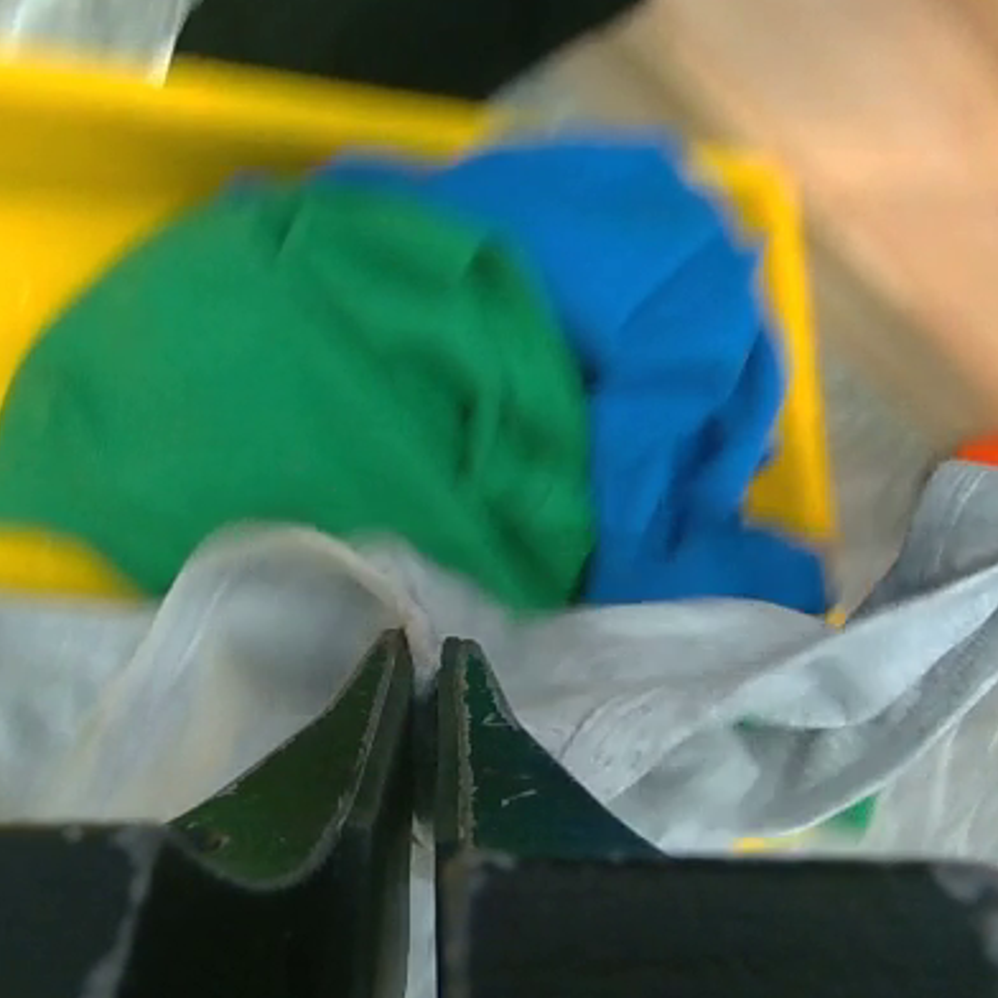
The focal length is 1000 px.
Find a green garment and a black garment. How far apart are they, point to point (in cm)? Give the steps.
Green garment: at (334, 360), depth ~ 26.4 cm
Black garment: at (441, 8), depth ~ 25.5 cm
Gap in the image plane ~ 9.4 cm
Depth gap = 26.4 - 25.5 = 0.9 cm
Total distance = sqrt(gap in the image plane**2 + depth gap**2) = sqrt(9.4**2 + 0.9**2) = 9.4 cm
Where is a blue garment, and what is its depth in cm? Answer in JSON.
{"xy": [640, 263], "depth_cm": 28.3}
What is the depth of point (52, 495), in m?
0.27
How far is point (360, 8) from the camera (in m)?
0.26
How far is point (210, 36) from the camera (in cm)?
28.5
